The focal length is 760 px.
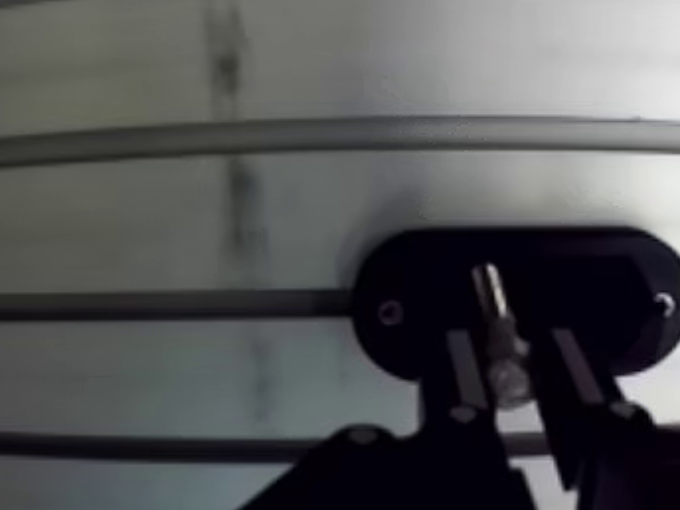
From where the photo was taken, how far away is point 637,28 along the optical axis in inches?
8.00

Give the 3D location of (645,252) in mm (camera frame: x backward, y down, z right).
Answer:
(-211, -1, 90)

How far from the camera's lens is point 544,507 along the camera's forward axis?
0.793 ft

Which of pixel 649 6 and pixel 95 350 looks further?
pixel 95 350

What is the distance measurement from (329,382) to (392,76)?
0.09 m

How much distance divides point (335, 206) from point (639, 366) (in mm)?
104

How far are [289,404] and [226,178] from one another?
73 millimetres

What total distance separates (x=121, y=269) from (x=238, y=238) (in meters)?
0.04

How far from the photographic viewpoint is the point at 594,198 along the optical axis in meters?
0.22

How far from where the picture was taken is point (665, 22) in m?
0.20

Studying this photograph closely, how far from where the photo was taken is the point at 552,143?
218 millimetres

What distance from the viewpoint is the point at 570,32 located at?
0.20 meters

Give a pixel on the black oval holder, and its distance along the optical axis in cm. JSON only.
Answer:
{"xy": [611, 297], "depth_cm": 21.1}

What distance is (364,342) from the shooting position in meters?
0.22

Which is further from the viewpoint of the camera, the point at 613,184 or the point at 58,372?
the point at 58,372

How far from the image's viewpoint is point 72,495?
24.7 centimetres

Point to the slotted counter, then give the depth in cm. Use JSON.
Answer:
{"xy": [236, 52], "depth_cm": 20.9}

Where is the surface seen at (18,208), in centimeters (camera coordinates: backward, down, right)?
(-22.2, -1.5, -10.0)
